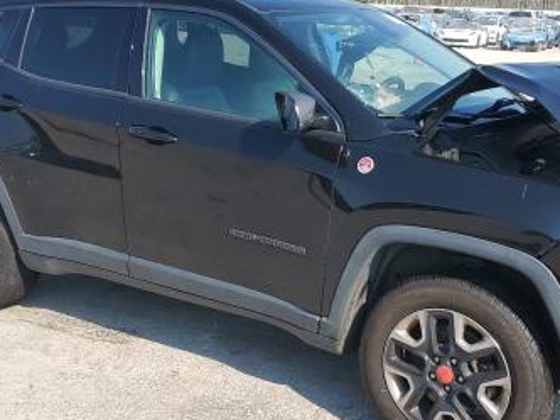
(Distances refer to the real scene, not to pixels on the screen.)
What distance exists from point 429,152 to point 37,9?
8.12 feet

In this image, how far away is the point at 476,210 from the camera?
3.40 m

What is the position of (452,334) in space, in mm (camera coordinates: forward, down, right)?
(3521, 492, 681)

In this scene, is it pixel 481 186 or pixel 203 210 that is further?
pixel 203 210

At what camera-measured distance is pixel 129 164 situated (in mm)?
4363

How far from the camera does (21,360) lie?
182 inches

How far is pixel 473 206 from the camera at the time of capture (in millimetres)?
3409

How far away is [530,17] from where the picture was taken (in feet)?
147

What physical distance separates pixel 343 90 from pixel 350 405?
4.77ft

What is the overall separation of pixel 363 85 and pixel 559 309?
135 centimetres

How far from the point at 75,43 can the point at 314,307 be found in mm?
1959

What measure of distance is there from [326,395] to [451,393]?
0.85 metres

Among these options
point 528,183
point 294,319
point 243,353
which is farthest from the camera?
point 243,353

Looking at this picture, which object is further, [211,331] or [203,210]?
[211,331]

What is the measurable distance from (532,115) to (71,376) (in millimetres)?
2504

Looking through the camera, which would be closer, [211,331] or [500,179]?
[500,179]

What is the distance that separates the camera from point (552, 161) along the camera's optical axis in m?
3.62

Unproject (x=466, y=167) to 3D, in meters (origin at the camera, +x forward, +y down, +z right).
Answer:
(3.48, -0.16, 0.72)

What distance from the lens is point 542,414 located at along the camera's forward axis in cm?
341

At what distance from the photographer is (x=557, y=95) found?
3531 mm

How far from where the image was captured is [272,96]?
13.1ft

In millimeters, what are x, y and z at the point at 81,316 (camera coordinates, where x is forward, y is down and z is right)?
(5239, 617, -1149)

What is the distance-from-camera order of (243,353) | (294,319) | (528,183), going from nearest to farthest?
(528,183) → (294,319) → (243,353)
